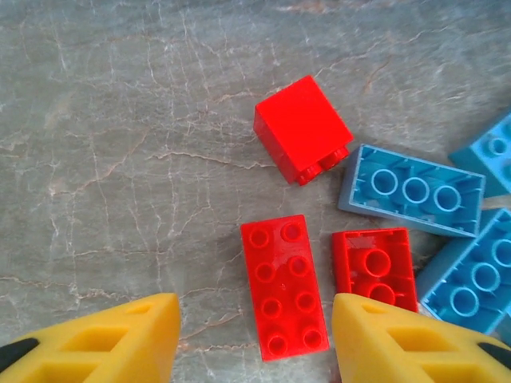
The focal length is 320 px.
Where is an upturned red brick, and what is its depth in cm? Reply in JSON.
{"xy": [374, 266], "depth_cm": 15.0}
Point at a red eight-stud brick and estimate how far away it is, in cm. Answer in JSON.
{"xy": [285, 284], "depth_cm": 14.4}
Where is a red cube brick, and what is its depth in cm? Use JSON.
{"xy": [303, 128], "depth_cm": 14.7}
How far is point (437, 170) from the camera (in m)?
0.155
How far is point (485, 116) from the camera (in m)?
0.185
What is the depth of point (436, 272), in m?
0.153
